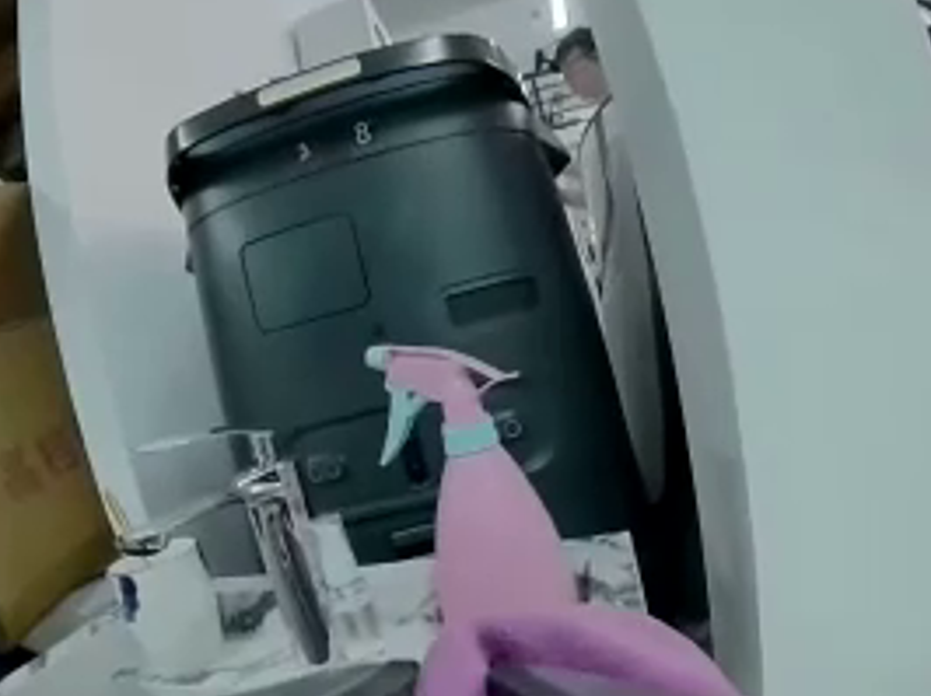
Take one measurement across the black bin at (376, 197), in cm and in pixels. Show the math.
True size ≈ 51.4 cm
Opposite edges: (210, 354), (583, 271)
Size in the image = √((583 - 210)² + (354 - 271)²) = 382 px
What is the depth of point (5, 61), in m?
1.476
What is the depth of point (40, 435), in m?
0.777
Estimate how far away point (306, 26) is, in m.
1.589
